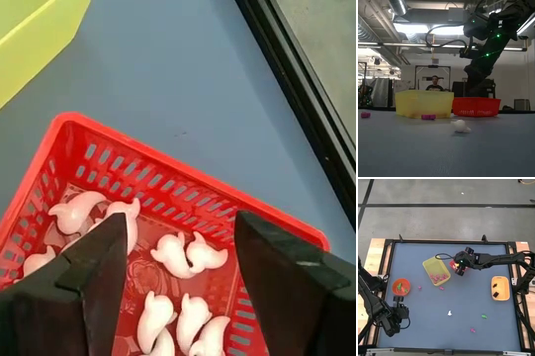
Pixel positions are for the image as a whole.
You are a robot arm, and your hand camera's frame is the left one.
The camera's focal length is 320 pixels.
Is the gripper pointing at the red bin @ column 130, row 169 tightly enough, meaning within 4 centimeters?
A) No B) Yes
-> B
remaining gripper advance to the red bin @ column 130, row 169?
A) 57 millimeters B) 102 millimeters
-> A
